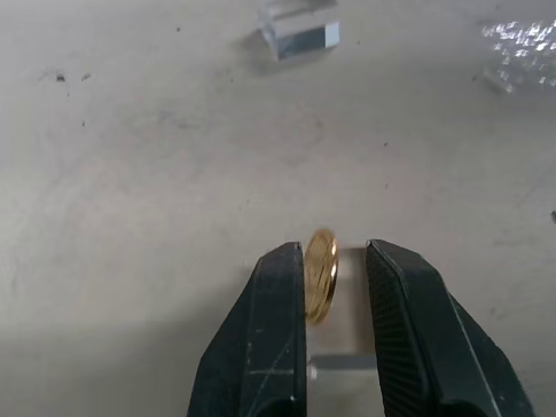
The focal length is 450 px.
From this vantage point, how far off is the spot at (x=26, y=246)? Reply in plain English. -> In camera coordinates, the spot at (x=26, y=246) has a depth of 15.0 cm.
In this photo, does the spot at (x=32, y=268) lie less than 9.2 cm from the point the shot was taken from? -> No.
What depth would a depth sensor at the camera report for the spot at (x=266, y=314)? Reply in plain English. -> Looking through the camera, the spot at (x=266, y=314) is about 6.9 cm away.
For this image, determine the depth of the spot at (x=261, y=97). Reply in plain English. -> Along the camera's viewing axis, the spot at (x=261, y=97) is 18.2 cm out.
Tell me how far into the scene the spot at (x=361, y=130) sits, measured from the camera. Reply in plain English. -> The range from the camera to the spot at (x=361, y=130) is 16.3 cm.
Checking: how far is the spot at (x=154, y=101) from my camera right now? Reply in plain English. -> Seen from the camera, the spot at (x=154, y=101) lies at a depth of 18.9 cm.
